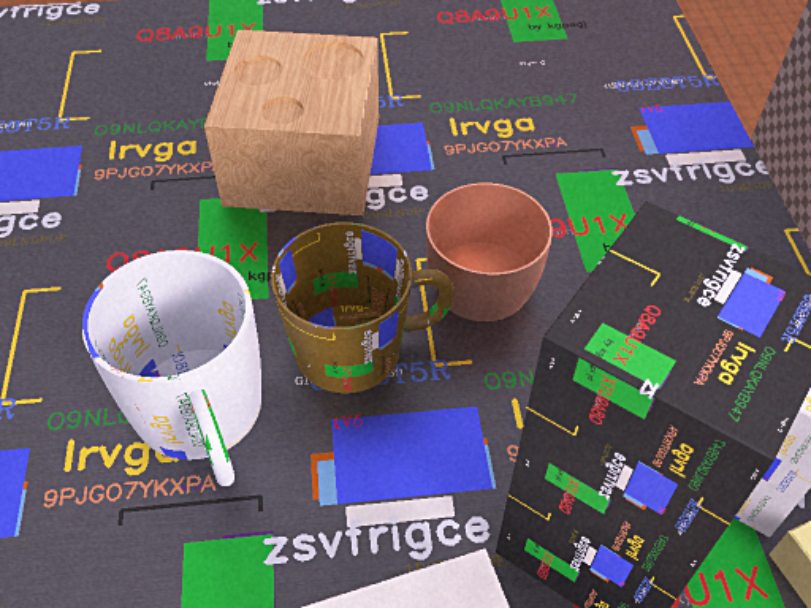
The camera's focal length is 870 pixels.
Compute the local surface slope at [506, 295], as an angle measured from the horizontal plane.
Around 86 degrees
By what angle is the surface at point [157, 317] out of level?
Around 86 degrees
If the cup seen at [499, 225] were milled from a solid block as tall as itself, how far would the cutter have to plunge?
Around 5.2cm
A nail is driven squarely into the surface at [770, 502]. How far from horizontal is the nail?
Around 0 degrees
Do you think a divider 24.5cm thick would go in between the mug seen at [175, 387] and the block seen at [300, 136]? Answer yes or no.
No
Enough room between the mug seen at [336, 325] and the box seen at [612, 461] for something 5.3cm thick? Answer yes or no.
Yes
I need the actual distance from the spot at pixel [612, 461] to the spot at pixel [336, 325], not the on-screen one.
Around 26.9cm
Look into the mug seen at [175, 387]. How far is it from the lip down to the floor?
Around 8.9cm
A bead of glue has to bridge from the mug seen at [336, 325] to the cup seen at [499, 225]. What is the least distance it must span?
Around 0.8cm
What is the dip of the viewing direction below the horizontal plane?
Around 52 degrees
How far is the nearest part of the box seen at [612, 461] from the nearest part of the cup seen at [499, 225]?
Around 9.3cm
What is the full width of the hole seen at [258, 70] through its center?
Around 3.6cm
